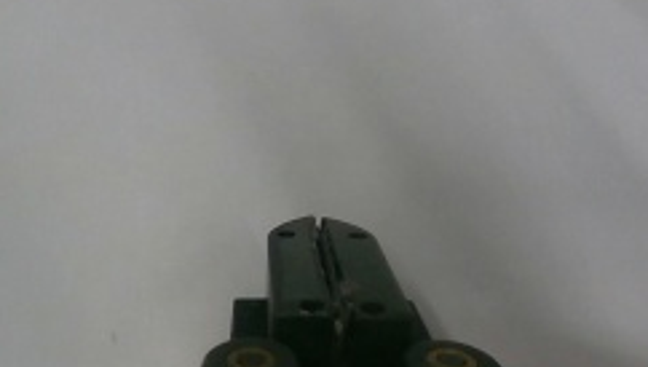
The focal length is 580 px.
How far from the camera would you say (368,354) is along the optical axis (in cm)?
7.4

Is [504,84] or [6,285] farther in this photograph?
[504,84]

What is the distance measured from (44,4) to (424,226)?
0.347 feet

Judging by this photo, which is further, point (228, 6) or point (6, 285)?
point (228, 6)

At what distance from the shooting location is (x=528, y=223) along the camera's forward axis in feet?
0.432

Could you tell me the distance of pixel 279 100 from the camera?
0.137 meters

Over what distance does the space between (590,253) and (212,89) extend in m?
0.091

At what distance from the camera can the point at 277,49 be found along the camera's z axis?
141mm

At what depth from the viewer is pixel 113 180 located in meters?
0.127

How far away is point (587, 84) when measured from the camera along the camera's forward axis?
145mm

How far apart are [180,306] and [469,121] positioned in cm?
7.7

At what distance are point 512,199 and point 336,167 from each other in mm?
39

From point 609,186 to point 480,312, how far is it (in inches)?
1.64

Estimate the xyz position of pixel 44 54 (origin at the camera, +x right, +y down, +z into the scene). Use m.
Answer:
(-0.067, -0.031, 0.136)

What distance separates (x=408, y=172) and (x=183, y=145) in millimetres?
51

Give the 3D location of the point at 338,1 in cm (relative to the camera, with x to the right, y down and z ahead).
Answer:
(0.3, -4.4, 14.7)

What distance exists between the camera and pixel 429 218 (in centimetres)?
13.0

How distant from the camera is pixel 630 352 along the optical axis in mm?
124

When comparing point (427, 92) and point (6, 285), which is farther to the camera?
point (427, 92)

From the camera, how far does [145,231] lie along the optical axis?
123mm

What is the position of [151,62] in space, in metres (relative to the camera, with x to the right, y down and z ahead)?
(-0.041, -0.028, 0.137)
